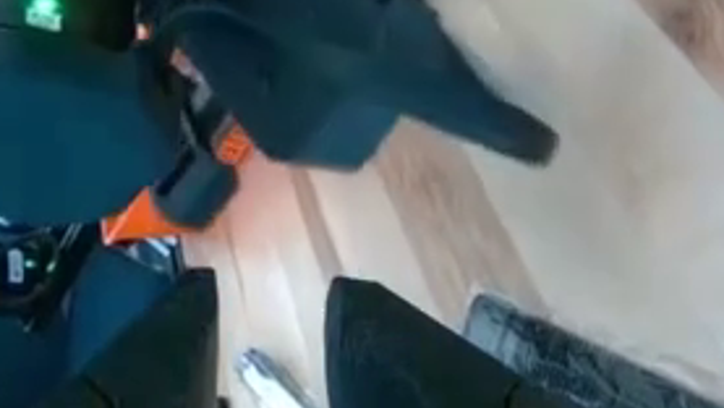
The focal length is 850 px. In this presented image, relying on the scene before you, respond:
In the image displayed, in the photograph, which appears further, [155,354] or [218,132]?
[218,132]

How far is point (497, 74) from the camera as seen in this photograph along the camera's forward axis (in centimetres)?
35.1

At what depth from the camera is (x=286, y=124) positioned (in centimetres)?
22.6

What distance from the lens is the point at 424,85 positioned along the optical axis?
221 millimetres

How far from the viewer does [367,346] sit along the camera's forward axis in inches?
3.40

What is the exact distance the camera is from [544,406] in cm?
7.3

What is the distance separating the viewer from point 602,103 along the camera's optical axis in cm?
30.8

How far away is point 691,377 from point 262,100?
0.147 meters

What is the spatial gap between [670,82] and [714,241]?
5.3cm

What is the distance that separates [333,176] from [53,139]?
271 millimetres

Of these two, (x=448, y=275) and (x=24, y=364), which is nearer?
(x=448, y=275)

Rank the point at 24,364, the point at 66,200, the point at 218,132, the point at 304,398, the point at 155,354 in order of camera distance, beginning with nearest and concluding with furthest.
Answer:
the point at 155,354 → the point at 66,200 → the point at 218,132 → the point at 304,398 → the point at 24,364

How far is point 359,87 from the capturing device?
8.38 inches

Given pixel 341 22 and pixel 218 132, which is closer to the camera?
pixel 341 22

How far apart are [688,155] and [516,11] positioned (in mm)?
100

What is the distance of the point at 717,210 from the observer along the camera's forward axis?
0.270 meters

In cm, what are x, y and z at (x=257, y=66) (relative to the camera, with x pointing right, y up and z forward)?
(-2.8, 3.7, 22.4)

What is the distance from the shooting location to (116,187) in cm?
18.5

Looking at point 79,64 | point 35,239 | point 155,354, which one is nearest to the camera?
point 155,354

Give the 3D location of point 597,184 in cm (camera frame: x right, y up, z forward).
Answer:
(7.6, 0.7, 30.5)

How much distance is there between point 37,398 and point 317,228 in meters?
1.331

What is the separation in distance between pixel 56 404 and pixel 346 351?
1.40 inches

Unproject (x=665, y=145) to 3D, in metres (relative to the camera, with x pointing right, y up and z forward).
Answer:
(0.092, 0.019, 0.287)
